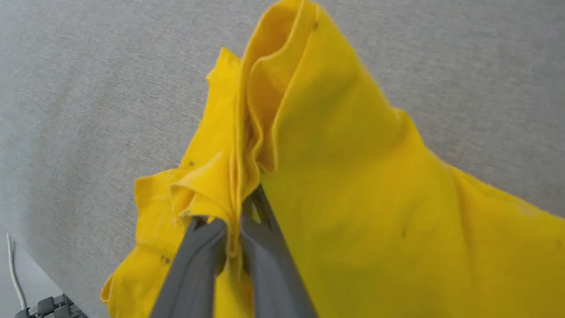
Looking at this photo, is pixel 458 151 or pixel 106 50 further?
pixel 106 50

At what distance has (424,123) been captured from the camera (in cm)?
17.6

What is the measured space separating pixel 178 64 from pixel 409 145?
0.166m

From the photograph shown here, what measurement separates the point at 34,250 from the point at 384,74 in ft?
0.904

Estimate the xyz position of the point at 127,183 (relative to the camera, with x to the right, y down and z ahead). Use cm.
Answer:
(-10.9, 1.8, 20.7)

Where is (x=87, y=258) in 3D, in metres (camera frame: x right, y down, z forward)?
(-0.135, 0.070, 0.201)

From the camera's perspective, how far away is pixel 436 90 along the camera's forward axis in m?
0.180

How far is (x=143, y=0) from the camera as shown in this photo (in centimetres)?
25.6

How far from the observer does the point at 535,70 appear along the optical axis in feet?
0.573

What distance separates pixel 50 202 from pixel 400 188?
0.246 metres

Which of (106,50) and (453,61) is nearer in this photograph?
(453,61)

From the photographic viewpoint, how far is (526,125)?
0.551 feet

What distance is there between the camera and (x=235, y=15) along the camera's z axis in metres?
0.227

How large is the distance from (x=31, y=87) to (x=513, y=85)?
36.0cm

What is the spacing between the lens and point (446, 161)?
16.9 cm

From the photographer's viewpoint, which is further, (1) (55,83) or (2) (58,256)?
(1) (55,83)

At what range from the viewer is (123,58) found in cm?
23.7

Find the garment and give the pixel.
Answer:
[368,169]
